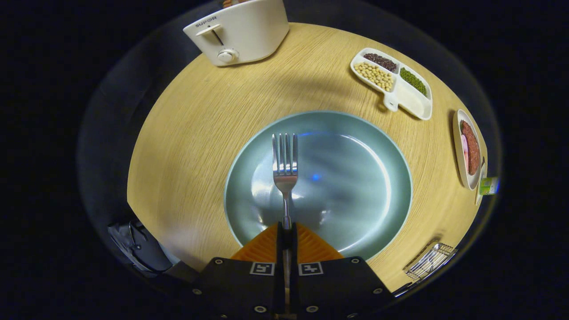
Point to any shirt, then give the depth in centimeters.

I'd need a view that shows the shirt, and this one doesn't.

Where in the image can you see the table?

<191, 146>

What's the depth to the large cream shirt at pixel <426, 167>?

I can't tell, because I don't see any large cream shirt.

